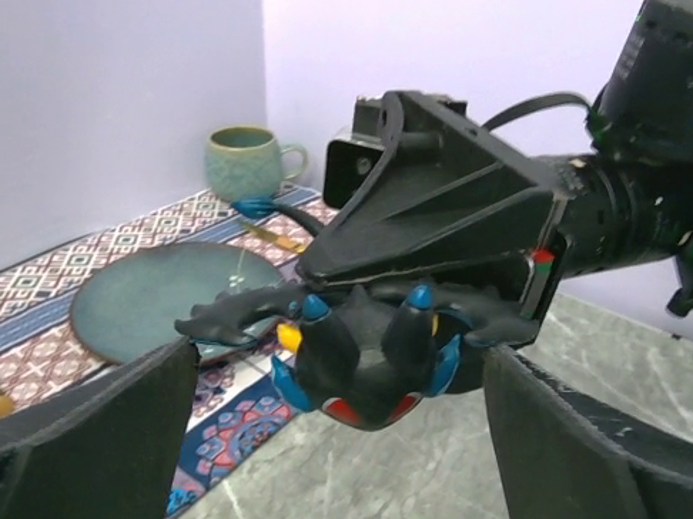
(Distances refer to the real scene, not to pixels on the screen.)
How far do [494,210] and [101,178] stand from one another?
0.66 metres

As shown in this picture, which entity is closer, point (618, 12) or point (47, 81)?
point (618, 12)

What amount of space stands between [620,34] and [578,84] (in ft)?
0.20

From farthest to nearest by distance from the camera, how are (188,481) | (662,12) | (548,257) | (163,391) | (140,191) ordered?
(140,191), (188,481), (662,12), (548,257), (163,391)

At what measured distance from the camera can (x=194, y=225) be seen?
73.9 centimetres

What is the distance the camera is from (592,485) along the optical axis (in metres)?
0.08

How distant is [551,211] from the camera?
175mm

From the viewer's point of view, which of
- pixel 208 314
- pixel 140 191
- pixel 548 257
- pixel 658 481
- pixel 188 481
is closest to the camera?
pixel 658 481

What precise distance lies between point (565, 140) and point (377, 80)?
25.2cm

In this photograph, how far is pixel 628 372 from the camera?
0.53 m

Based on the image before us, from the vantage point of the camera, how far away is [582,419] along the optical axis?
0.09 meters

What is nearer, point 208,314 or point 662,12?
point 208,314

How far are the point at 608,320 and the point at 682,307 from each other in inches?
15.06

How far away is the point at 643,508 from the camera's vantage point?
0.213 feet

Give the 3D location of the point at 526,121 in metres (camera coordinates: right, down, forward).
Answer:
(0.205, -0.156, 0.634)

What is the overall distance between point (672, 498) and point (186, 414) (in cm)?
11.6

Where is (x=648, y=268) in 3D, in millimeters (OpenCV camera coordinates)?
(339, 10, 616)

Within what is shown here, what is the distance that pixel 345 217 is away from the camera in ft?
0.58

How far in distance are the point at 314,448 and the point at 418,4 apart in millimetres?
505

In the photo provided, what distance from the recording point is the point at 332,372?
127mm

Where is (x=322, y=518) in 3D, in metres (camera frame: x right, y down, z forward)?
(-0.017, 0.187, 0.394)

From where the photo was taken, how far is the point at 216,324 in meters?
0.15

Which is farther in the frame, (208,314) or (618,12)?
(618,12)
